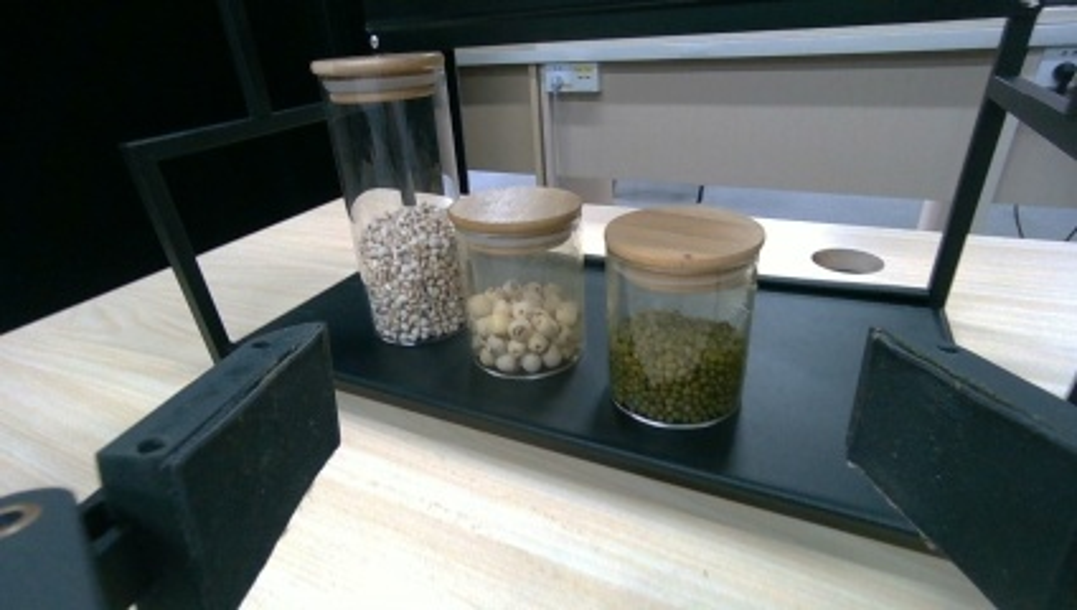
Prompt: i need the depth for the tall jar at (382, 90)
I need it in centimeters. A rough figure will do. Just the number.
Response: 28

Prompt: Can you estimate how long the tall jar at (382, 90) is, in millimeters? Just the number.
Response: 165

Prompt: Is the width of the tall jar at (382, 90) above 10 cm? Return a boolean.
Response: false

